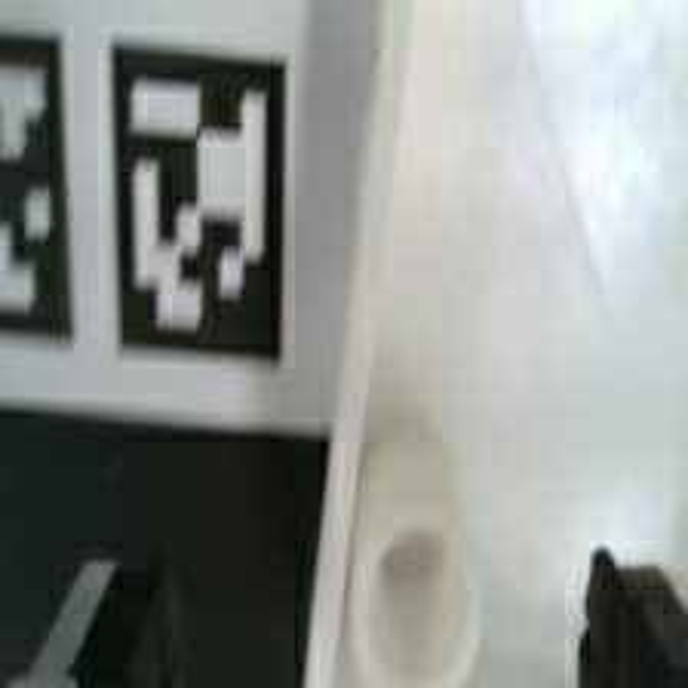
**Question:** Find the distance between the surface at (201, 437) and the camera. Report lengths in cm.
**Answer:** around 14.6 centimetres

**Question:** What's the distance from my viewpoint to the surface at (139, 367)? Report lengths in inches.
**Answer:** around 5.6 inches

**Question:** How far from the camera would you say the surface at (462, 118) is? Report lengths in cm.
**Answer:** around 13.2 centimetres

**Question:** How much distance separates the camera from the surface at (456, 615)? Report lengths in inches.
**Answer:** around 5.8 inches

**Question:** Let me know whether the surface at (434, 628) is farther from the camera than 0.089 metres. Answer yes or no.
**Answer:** yes

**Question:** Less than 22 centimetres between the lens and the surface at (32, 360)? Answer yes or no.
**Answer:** yes

